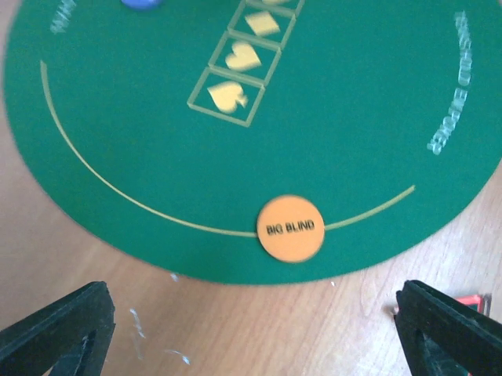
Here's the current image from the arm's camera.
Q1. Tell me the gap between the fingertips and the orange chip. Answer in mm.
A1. 133

